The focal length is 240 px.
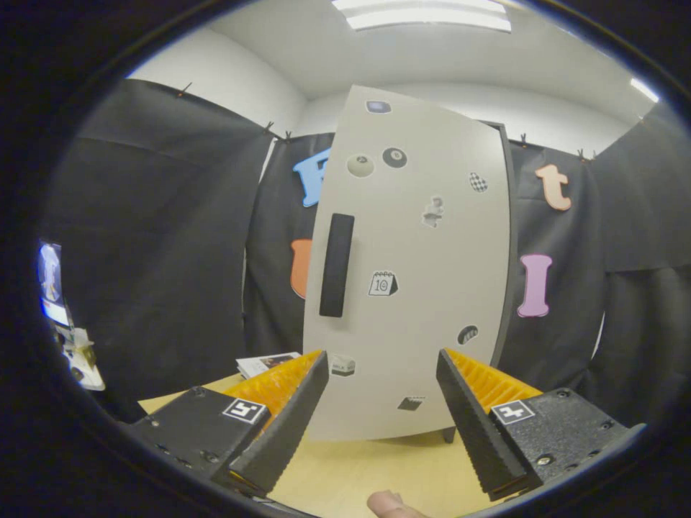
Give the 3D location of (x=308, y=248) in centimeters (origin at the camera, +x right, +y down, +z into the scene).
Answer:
(-17.2, -5.5, 107.6)

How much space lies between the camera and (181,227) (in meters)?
0.858

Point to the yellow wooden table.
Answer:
[358, 475]

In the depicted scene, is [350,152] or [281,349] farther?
[281,349]

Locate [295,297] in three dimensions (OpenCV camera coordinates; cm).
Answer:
(-23.3, 19.9, 105.6)

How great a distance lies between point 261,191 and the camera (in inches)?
47.18

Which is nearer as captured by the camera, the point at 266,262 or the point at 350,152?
the point at 350,152

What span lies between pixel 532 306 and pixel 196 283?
1.479 m

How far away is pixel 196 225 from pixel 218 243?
0.156 metres

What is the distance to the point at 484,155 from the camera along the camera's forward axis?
13.96 inches

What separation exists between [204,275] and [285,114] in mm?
1983

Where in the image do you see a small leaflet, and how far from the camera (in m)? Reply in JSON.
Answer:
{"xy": [265, 363], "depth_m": 0.661}

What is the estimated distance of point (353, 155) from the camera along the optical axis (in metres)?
0.305

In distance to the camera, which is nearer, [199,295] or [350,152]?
[350,152]

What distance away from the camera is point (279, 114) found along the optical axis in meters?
1.846

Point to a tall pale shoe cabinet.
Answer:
(409,288)

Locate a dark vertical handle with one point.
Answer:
(336, 265)

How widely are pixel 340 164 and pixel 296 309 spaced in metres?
0.873

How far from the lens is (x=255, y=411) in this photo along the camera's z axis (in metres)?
0.069

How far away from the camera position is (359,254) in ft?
0.981

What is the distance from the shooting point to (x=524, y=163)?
804mm
